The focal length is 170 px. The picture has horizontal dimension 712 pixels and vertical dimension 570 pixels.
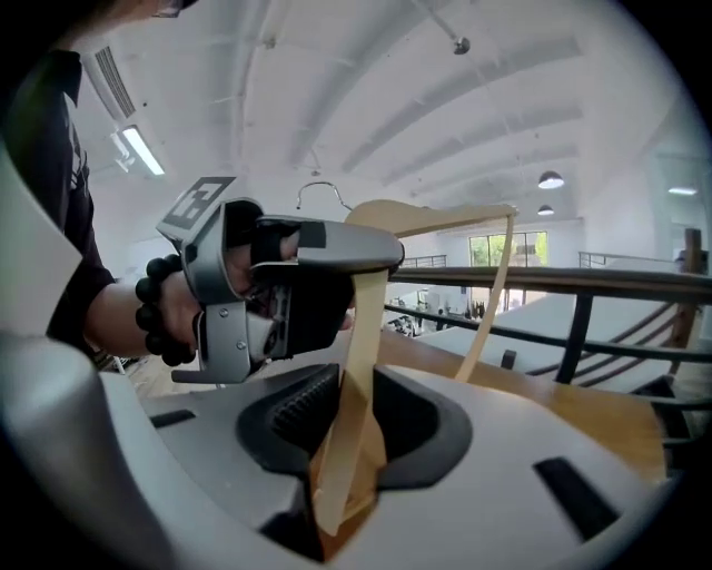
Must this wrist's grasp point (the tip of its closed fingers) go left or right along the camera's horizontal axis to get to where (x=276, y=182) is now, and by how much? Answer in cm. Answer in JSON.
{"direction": "left", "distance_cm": 187.0}

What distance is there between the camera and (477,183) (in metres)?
4.03

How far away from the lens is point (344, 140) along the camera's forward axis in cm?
291.7

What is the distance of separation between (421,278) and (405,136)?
12.248ft

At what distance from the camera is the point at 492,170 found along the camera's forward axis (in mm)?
3311

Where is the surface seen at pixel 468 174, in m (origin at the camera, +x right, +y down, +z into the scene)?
(3.209, -3.033, 3.763)

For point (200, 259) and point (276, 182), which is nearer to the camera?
point (200, 259)

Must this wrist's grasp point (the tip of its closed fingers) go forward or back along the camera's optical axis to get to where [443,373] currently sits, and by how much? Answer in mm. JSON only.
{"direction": "forward", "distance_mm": 319}

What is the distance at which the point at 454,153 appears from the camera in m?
2.96

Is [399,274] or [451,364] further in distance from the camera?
[399,274]

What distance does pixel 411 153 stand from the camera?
3408 mm

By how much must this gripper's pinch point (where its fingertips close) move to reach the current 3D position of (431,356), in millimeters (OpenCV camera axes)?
(267, 213, 418)

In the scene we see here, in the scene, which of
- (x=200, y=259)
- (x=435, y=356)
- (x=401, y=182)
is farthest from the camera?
(x=401, y=182)

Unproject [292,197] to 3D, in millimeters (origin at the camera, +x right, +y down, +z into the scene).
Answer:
(-1570, -2018, 3682)

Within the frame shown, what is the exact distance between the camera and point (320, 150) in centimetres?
312.5

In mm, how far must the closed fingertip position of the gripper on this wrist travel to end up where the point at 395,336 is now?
677

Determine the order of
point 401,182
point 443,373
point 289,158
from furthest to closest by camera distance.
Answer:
point 401,182 > point 289,158 > point 443,373

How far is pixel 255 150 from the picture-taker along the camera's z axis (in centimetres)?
244.2

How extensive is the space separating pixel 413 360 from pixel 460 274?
37.0 cm

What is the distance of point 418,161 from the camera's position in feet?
12.30

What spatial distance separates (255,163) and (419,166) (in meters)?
3.99

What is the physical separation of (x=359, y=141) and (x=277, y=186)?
2.12 meters

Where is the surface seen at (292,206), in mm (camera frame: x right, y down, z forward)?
(-1575, -1807, 3742)

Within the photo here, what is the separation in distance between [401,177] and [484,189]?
285.3 cm

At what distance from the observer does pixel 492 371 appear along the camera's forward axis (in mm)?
375

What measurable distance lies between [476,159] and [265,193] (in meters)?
5.21
